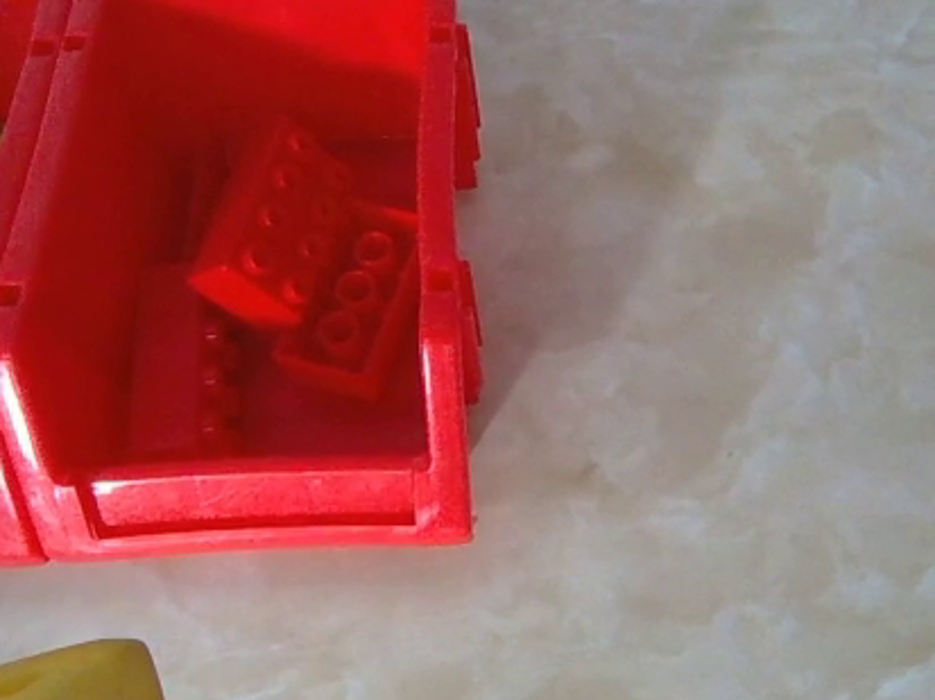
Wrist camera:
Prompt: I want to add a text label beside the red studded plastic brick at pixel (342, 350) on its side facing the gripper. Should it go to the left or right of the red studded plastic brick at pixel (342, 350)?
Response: right

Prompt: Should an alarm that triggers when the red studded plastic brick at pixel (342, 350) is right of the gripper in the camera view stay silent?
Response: yes

